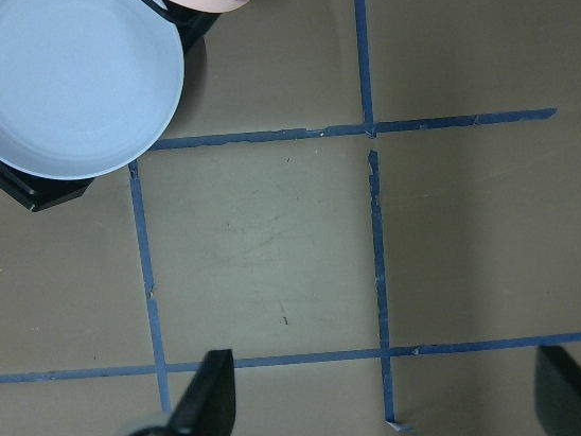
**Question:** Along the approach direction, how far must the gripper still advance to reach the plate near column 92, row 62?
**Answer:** 31.2 cm from the fingertips.

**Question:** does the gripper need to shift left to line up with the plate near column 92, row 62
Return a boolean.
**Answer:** True

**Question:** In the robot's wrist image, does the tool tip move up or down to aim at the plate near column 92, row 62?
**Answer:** That's a move up.

